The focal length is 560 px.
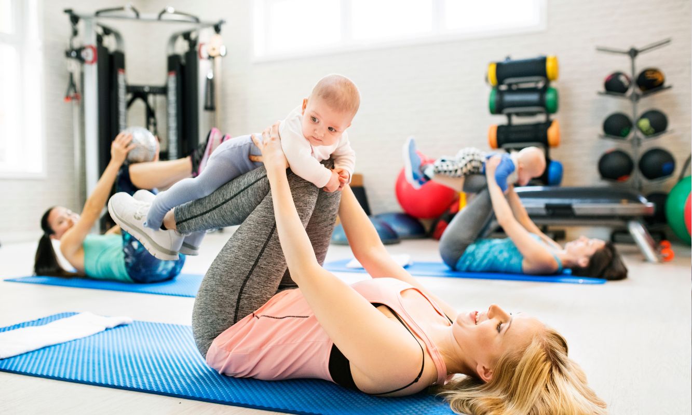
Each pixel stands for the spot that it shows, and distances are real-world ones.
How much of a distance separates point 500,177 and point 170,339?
2434 mm

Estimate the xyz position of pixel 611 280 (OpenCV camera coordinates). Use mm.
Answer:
(1761, 488, 3744)

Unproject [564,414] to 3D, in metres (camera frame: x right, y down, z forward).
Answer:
(0.46, 0.43, 1.18)

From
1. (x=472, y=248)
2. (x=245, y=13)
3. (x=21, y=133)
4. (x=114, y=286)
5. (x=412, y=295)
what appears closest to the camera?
(x=412, y=295)

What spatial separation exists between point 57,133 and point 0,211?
1240 millimetres

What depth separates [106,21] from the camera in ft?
24.7

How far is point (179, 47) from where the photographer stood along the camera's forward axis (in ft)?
25.4

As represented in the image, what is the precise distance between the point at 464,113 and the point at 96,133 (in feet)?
14.4

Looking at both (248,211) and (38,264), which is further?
(38,264)

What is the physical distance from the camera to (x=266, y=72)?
779 cm

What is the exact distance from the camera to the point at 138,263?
3318mm

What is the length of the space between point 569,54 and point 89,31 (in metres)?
5.59

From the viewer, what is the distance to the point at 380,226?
604 cm

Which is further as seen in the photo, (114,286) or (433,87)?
(433,87)

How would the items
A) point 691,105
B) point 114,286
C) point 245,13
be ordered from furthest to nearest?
1. point 245,13
2. point 691,105
3. point 114,286

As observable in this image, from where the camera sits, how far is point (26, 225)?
21.4 ft

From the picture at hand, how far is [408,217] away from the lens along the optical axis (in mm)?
6734

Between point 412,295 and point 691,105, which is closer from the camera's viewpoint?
point 412,295

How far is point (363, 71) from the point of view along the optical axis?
7332 millimetres

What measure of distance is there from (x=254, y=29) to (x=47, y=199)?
3.48 metres

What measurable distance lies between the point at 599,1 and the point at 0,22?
22.1 feet

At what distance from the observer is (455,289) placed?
11.1ft

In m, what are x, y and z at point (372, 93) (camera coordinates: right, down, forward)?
(0.35, -1.48, 7.31)
